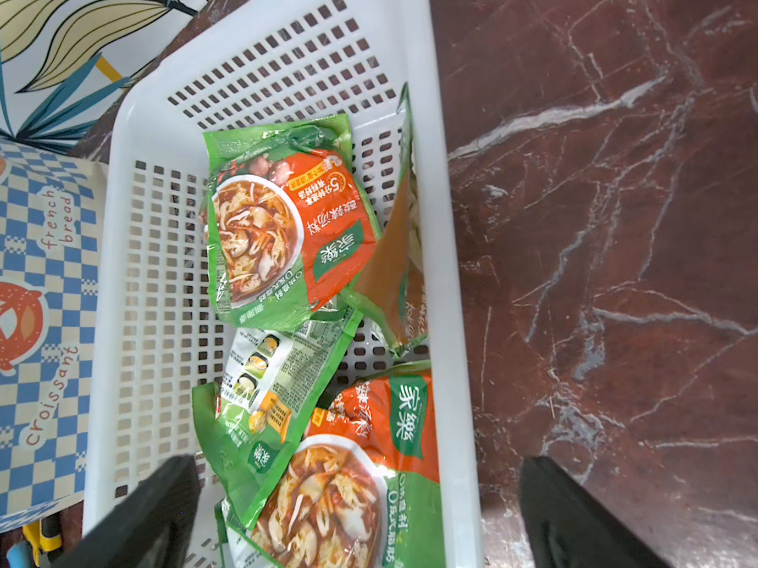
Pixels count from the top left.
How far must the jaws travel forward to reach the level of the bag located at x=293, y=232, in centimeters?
18.1
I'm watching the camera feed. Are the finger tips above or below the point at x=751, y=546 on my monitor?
above
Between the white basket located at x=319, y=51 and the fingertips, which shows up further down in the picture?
the fingertips
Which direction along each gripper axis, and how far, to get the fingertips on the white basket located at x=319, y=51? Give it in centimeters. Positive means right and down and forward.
(-2.7, -9.6, 21.6)
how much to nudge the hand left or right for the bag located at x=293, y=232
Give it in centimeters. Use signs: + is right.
-4.6
